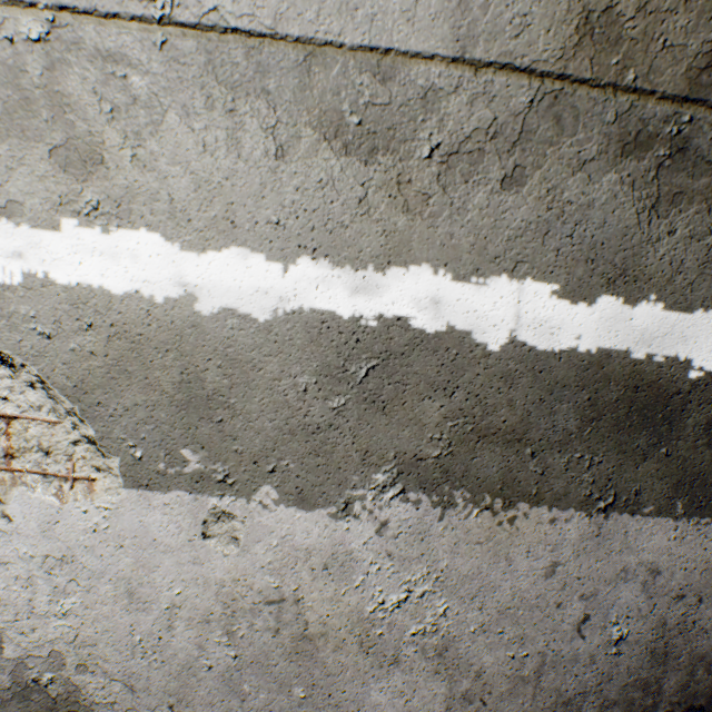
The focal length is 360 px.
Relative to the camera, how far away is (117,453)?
85 centimetres

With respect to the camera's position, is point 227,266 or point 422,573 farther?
point 422,573

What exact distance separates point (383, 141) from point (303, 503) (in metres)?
0.82

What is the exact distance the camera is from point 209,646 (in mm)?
900

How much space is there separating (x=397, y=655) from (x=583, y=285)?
1.00 metres

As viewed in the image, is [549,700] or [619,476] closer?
[619,476]

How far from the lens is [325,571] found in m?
0.88

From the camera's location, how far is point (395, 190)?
742 millimetres

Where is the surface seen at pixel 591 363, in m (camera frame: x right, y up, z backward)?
(0.55, -0.02, -0.83)

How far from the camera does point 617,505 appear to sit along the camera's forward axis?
887 millimetres

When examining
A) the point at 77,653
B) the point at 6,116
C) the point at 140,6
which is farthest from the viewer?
the point at 77,653

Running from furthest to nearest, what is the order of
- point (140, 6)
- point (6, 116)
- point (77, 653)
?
point (77, 653), point (6, 116), point (140, 6)

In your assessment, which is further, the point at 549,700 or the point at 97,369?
the point at 549,700

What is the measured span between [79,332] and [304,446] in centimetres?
57

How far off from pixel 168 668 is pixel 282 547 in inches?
17.4

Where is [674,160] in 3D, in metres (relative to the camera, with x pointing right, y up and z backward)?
(0.66, 0.41, -0.74)

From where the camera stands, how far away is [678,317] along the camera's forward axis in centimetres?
82

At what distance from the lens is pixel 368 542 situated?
34.2 inches

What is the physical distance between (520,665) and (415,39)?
146cm

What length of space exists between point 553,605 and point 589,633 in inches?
5.2

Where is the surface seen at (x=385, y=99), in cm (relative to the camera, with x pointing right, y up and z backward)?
(6, 50, -70)

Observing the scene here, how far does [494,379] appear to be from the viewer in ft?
2.69

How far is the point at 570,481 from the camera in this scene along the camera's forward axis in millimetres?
870
